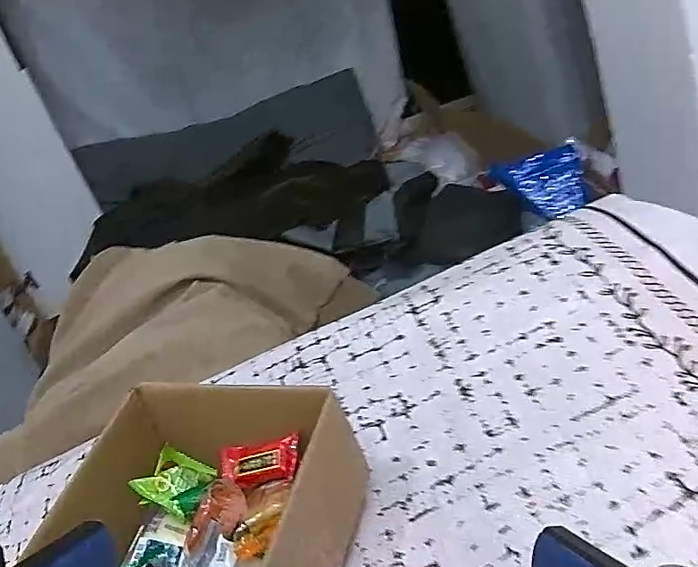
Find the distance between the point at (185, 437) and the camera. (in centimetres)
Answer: Maybe 45.3 centimetres.
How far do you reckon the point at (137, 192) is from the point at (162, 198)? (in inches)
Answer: ~4.9 inches
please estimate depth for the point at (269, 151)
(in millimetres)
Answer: I'd estimate 1843 millimetres.
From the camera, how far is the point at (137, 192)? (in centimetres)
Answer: The depth is 180.3 centimetres.
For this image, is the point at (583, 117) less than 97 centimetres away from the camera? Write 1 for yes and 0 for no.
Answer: 0
